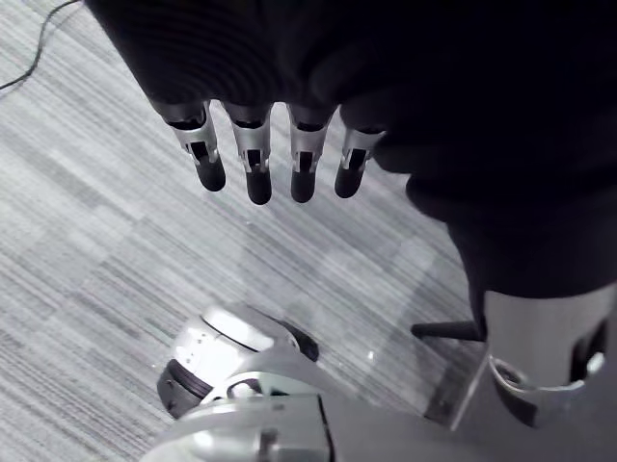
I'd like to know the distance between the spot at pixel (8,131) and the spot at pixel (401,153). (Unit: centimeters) Straight line: 80.5 centimeters.
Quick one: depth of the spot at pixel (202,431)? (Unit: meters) It's roughly 0.112 meters from the lens.
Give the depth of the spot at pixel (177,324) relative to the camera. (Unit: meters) Looks like 0.556 meters.
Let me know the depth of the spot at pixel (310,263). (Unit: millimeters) 611 millimeters from the camera.
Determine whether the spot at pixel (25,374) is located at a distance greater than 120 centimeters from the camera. nope
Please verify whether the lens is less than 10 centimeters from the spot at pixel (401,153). yep
